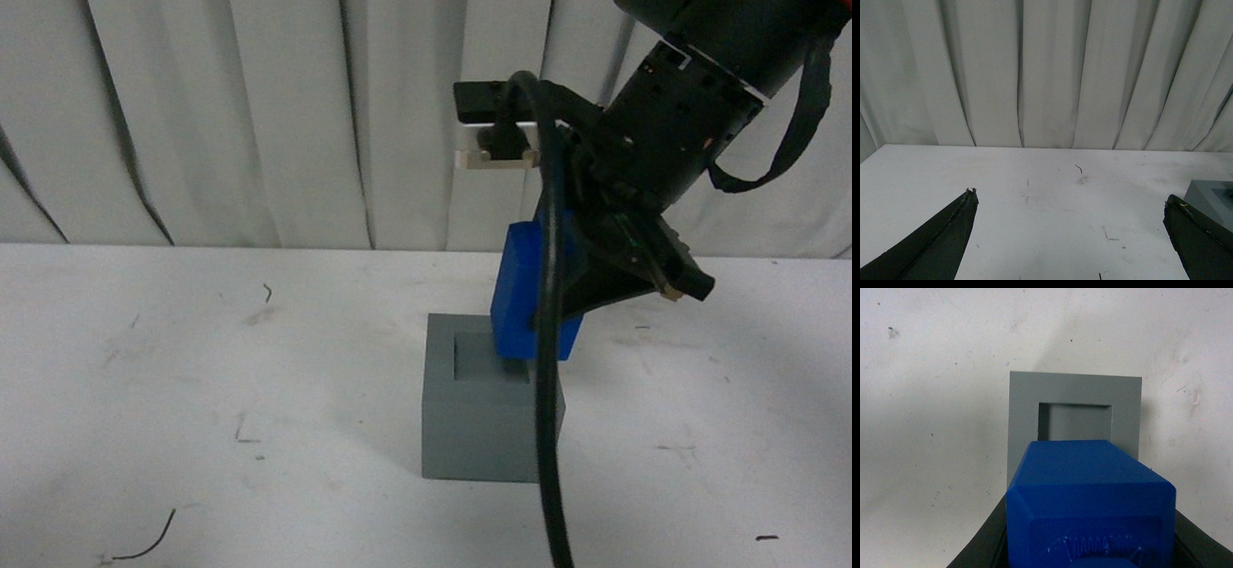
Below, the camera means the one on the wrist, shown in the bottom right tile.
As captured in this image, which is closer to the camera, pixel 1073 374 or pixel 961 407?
pixel 1073 374

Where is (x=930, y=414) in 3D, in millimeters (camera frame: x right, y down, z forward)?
(-115, -16, 227)

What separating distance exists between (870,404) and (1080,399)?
0.207 meters

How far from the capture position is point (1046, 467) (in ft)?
0.255

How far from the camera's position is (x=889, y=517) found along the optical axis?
0.752 ft

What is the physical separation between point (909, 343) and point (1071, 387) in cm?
17.5

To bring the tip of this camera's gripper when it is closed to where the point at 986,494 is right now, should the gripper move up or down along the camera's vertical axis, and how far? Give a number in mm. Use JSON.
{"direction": "down", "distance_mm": 42}

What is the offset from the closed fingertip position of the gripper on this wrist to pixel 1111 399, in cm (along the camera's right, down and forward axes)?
(3.6, -4.4, 5.5)

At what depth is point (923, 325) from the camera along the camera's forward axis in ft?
0.738

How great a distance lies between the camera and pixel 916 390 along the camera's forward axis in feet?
0.741

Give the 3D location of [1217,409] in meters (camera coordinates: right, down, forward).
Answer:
(0.179, -0.022, 0.240)

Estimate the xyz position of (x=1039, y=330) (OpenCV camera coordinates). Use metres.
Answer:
(-0.008, -0.100, 0.231)

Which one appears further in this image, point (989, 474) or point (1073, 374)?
point (989, 474)

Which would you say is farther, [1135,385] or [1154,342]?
[1154,342]

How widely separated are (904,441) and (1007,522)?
8.17 inches

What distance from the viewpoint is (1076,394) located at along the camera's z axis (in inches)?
6.08

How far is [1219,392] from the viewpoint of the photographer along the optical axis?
0.787 feet

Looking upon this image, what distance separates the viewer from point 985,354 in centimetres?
22.8

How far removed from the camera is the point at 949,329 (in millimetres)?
226

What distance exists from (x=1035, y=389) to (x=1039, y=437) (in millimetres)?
34

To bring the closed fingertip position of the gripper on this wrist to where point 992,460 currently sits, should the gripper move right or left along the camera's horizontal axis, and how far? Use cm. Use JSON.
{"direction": "left", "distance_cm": 6.3}

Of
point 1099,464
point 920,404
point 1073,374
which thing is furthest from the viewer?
point 920,404

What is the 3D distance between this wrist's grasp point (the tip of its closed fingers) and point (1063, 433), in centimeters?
7.3

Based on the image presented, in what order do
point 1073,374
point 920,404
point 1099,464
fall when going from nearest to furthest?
point 1099,464 → point 1073,374 → point 920,404

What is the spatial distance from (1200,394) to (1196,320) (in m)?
0.075

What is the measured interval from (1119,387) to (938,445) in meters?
0.178

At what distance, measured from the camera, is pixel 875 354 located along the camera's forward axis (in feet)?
0.733
